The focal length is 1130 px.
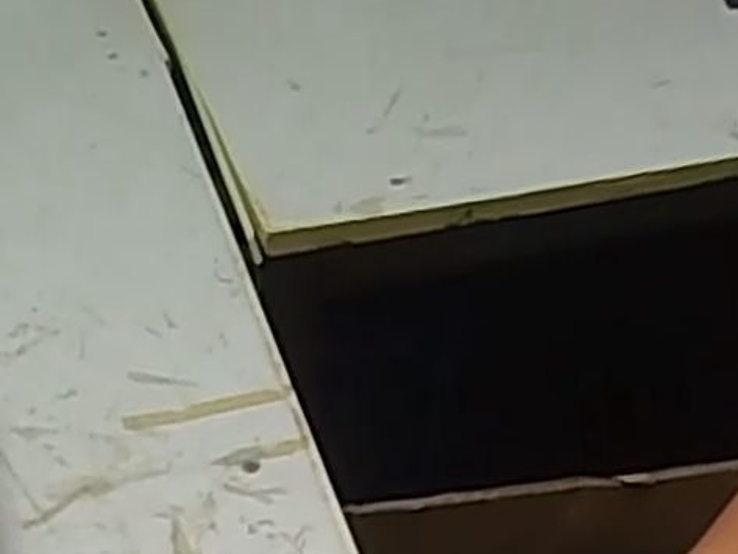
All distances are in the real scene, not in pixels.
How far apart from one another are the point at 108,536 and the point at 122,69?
457mm

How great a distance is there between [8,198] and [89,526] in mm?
273

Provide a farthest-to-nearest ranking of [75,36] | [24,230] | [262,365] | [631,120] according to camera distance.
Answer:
[631,120], [75,36], [24,230], [262,365]

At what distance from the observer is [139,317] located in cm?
59.8

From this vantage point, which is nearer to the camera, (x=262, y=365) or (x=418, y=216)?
(x=262, y=365)

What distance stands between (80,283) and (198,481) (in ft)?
0.559

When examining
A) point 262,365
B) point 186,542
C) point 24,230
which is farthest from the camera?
point 24,230

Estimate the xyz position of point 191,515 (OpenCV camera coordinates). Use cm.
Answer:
(-7.7, 10.3, 48.8)

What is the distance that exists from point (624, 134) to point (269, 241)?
1.438 feet

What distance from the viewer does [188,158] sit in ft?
2.423

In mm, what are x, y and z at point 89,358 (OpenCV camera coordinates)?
(-140, 41, 576)

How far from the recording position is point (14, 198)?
2.263 feet

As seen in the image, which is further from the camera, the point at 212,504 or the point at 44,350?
the point at 44,350

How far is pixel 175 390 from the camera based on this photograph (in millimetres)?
557

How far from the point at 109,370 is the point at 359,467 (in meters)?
0.394

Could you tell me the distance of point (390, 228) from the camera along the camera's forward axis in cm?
68.3

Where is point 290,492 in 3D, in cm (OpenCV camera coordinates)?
(-3.4, 9.5, 49.9)

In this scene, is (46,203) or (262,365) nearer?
(262,365)

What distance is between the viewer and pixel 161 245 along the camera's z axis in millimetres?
660

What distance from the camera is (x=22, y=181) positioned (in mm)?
711

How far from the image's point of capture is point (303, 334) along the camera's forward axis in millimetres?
780

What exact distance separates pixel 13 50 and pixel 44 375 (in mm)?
384

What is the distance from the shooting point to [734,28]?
980 millimetres
